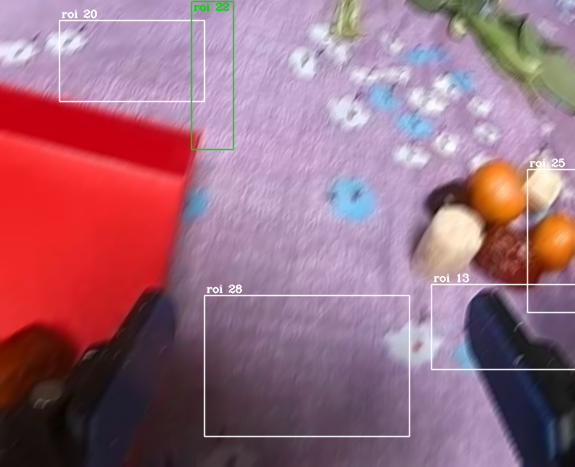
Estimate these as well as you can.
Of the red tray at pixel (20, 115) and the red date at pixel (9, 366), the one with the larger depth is the red tray.
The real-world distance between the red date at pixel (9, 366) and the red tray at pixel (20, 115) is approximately 4.8 in.
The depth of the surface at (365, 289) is 8.5 in.
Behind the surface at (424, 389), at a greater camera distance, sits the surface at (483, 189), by 1.6 in.
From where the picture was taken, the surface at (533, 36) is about 14.1 in away.
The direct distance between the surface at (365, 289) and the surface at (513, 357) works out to 5.1 in.
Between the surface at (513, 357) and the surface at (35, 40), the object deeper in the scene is the surface at (35, 40).
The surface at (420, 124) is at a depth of 11.3 in.
